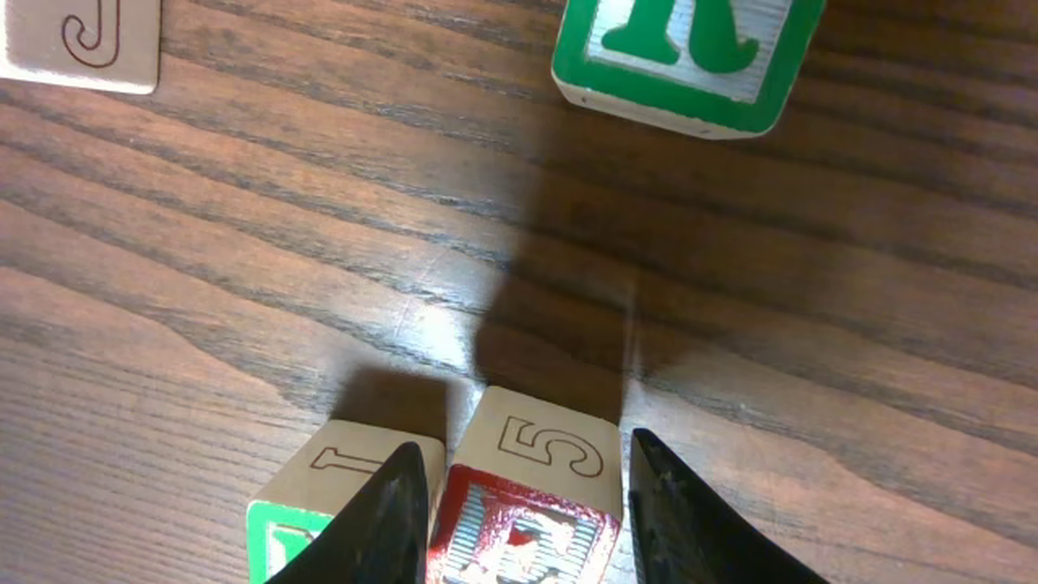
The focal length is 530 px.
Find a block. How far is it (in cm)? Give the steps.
Pixel: (683, 65)
Opposite edges: (553, 69), (798, 69)
Apparent size = 798 - 553 = 245 px
Actual size ≈ 3.0 cm
Depth = focal length · actual size / apparent size = 530 · 3.0 / 245 = 6.5 cm
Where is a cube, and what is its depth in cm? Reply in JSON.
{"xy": [294, 508], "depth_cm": 9.4}
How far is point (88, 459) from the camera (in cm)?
14.0
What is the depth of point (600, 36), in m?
0.07
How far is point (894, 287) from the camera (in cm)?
9.7
